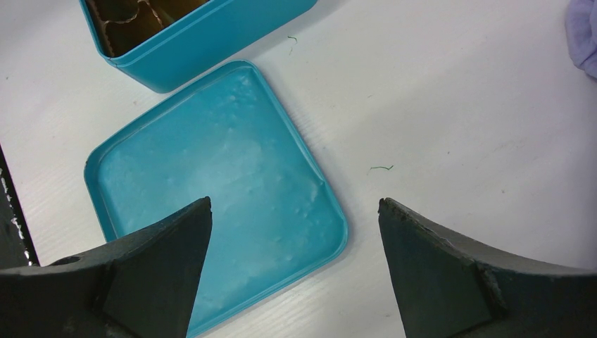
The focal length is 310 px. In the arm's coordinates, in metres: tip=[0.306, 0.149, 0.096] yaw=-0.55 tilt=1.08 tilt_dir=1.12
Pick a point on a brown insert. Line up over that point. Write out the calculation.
Brown insert: at (129, 20)
Spot straight below the gripper: (315, 212)
Gap right in the image ≈ -0.147 m
Gap up in the image ≈ 0.156 m
Image right, in the arm's axes = (cos(yaw), sin(yaw)) = (cos(-0.55), sin(-0.55)) = (0.853, -0.523)
Image up, in the arm's axes = (-sin(yaw), cos(yaw)) = (0.523, 0.853)
Move = gap right * image right + gap up * image up = -0.147 * (0.853, -0.523) + 0.156 * (0.523, 0.853) = (-0.044, 0.210) m
New position = tip + move = (0.306, 0.149) + (-0.044, 0.210) = (0.262, 0.359) m
Length of the move = sqrt((-0.044)^2 + 0.210^2) = 0.215 m
Lined up to begin with (within 0.02 m)? 0.215 >= 0.02, so no
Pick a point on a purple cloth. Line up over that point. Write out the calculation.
Purple cloth: at (581, 15)
Spot straight below the gripper: (315, 212)
Gap right in the image ≈ 0.189 m
Gap up in the image ≈ 0.132 m
Image right, in the arm's axes = (cos(yaw), sin(yaw)) = (cos(-0.55), sin(-0.55)) = (0.853, -0.523)
Image up, in the arm's axes = (-sin(yaw), cos(yaw)) = (0.523, 0.853)
Move = gap right * image right + gap up * image up = 0.189 * (0.853, -0.523) + 0.132 * (0.523, 0.853) = (0.230, 0.014) m
New position = tip + move = (0.306, 0.149) + (0.230, 0.014) = (0.536, 0.163) m
Length of the move = sqrt(0.230^2 + 0.014^2) = 0.230 m
Lined up to begin with (within 0.02 m)? 0.230 >= 0.02, so no
